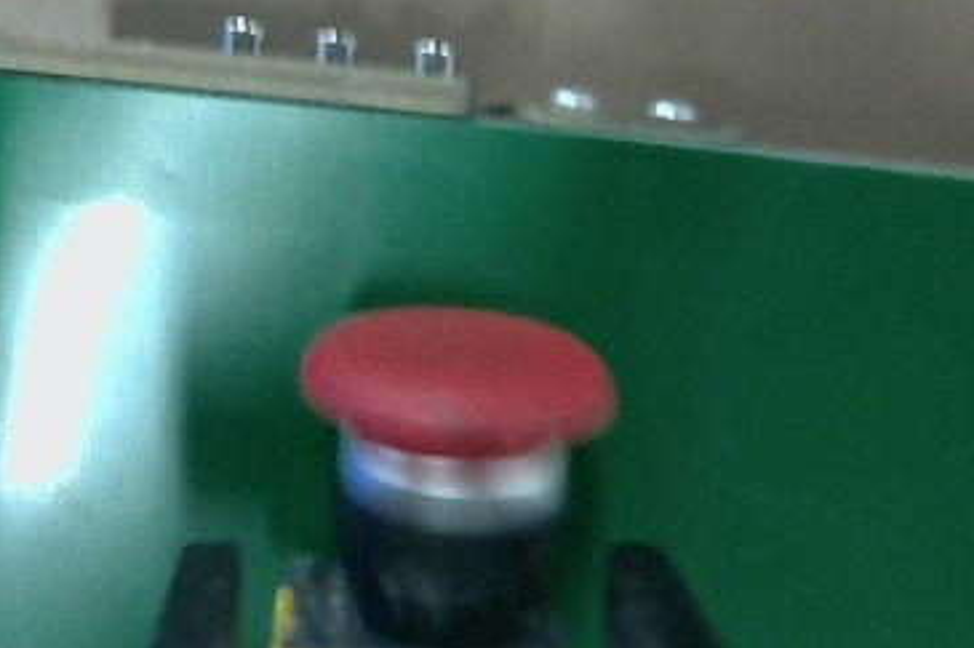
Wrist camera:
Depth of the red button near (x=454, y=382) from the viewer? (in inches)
Roughly 6.3 in.
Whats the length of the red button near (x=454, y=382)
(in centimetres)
Roughly 4.3 cm.
